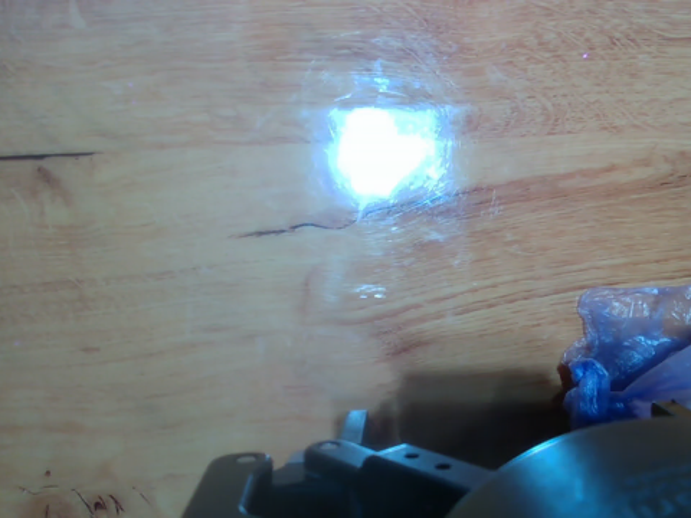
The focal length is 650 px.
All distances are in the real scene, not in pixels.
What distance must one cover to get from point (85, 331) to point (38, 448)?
0.083m

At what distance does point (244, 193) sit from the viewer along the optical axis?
0.430 m

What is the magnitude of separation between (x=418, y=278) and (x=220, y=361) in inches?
5.51

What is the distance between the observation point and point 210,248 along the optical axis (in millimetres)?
432

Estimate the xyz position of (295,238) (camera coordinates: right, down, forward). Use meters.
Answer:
(-0.032, -0.014, 0.428)

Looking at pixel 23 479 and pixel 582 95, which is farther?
pixel 23 479

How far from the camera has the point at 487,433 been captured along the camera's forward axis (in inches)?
16.58

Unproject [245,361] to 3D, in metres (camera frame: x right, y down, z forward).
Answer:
(-0.065, 0.067, 0.432)

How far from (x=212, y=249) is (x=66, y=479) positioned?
178 mm

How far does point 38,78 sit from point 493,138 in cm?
29.5

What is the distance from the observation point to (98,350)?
0.439m

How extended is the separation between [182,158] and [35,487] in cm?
23.5

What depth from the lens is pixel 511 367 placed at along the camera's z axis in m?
0.419

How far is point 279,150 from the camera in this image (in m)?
0.427

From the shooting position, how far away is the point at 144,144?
0.433m

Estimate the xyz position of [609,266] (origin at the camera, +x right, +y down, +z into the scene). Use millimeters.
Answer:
(171, 5, 412)

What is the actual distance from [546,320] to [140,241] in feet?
0.883

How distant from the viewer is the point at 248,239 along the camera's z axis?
43.0 cm

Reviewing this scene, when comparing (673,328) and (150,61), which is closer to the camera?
(673,328)

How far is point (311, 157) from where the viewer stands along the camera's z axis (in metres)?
0.426
